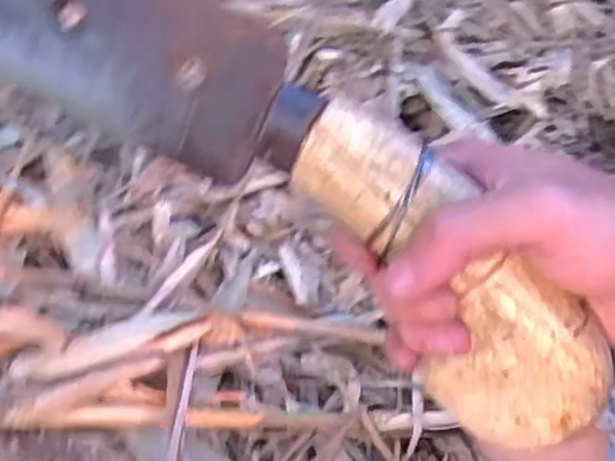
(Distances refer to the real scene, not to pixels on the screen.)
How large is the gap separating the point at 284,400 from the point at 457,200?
0.411m

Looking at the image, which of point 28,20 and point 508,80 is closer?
point 28,20

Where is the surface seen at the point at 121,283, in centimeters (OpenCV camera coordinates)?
(-16.8, 4.8, 65.5)

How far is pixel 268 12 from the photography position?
2.763 feet

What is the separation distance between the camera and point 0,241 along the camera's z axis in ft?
2.143

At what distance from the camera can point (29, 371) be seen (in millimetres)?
571

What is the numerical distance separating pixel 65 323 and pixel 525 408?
459 mm

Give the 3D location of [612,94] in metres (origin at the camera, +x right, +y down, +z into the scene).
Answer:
(0.329, -0.147, 0.801)

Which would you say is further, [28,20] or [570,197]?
[28,20]

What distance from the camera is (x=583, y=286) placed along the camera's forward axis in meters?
0.256

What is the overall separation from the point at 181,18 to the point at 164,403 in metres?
0.389

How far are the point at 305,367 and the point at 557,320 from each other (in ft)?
1.298

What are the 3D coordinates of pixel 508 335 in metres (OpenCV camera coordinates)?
(0.072, 0.038, 0.267)

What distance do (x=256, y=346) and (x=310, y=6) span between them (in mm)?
412

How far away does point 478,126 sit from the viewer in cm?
75.1

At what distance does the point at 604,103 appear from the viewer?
2.622 ft

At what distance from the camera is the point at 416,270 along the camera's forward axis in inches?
9.87

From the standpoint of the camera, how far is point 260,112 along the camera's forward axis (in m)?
0.274

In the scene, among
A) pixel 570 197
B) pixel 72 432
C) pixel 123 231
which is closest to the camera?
pixel 570 197

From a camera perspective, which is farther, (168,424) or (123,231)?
(123,231)

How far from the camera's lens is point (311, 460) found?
609mm

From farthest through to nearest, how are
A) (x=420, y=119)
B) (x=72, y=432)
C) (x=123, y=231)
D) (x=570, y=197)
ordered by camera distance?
(x=420, y=119) > (x=123, y=231) > (x=72, y=432) > (x=570, y=197)
